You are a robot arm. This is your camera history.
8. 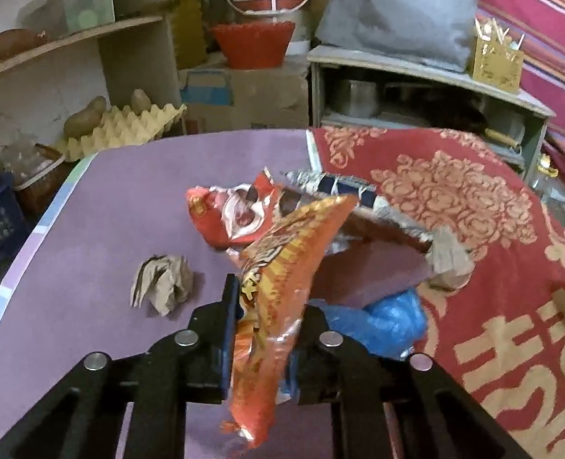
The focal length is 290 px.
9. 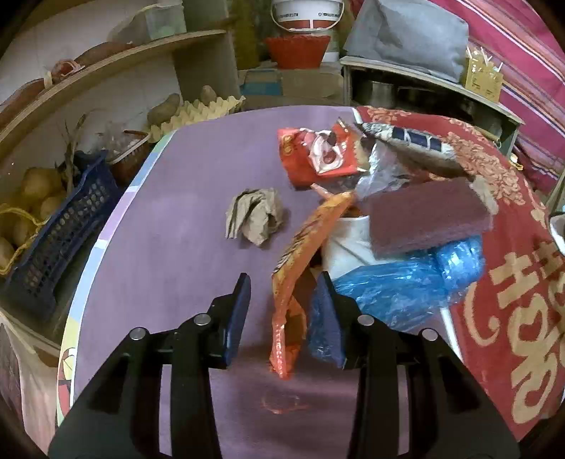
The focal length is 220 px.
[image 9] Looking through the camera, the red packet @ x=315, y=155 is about 178 millimeters away.
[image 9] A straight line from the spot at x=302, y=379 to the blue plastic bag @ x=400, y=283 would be 83 millimeters long.
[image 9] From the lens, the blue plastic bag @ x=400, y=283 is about 107 millimeters away.
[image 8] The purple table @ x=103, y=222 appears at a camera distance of 290 millimeters.
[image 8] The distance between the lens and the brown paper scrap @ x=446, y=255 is 204 millimeters.
